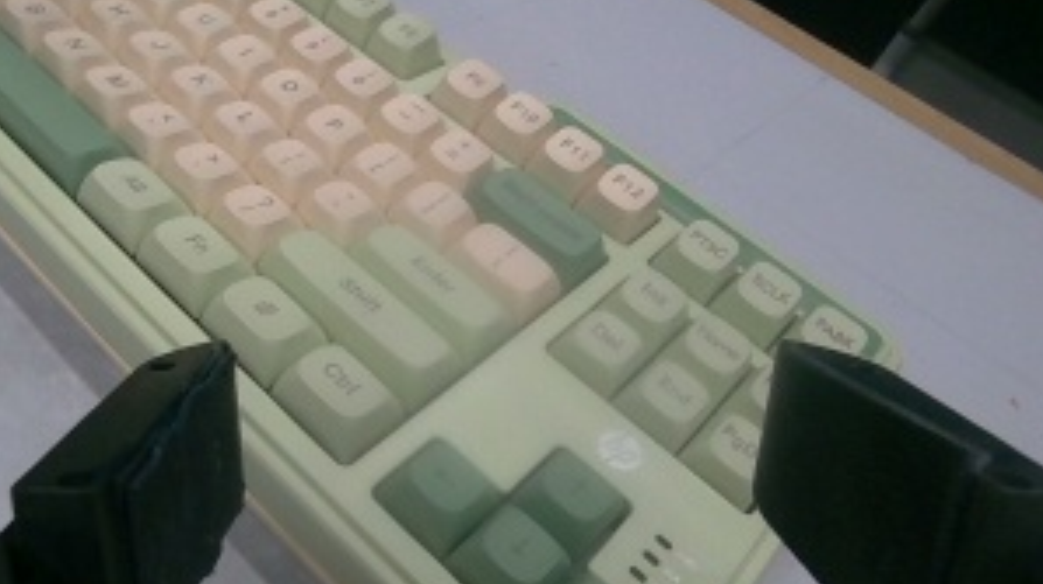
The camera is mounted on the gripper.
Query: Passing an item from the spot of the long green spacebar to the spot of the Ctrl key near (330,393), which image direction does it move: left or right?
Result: Right.
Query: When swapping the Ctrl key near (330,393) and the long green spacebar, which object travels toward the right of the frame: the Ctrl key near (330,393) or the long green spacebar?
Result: The long green spacebar.
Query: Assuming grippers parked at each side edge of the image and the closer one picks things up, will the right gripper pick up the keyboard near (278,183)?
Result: No.
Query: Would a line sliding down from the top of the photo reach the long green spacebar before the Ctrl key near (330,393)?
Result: Yes.
